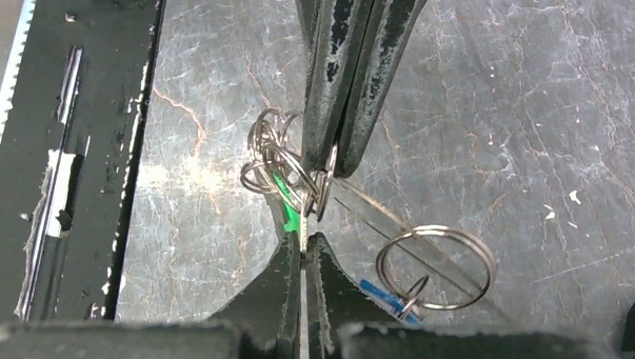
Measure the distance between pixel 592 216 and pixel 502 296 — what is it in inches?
3.77

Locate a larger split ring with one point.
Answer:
(434,267)

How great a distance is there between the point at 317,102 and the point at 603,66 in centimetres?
38.6

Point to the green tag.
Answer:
(289, 212)

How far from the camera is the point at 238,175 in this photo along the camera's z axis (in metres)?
0.367

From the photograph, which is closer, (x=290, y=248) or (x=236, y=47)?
(x=290, y=248)

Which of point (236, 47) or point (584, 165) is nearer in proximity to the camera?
point (584, 165)

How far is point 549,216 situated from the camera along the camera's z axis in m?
0.353

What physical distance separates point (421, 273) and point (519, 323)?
78 millimetres

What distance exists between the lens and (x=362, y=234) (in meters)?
0.353

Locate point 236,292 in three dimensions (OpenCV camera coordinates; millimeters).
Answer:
(-62, 86, 343)

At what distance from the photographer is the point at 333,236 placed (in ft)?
1.157

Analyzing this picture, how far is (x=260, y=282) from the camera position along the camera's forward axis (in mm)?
100

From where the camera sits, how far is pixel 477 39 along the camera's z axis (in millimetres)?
397

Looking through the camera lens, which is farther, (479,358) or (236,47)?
(236,47)

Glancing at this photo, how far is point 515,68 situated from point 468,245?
159 mm

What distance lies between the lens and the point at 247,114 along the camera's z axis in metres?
0.383

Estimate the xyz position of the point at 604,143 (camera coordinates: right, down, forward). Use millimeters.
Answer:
(231, -29, 368)

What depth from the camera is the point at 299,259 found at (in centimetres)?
11.7
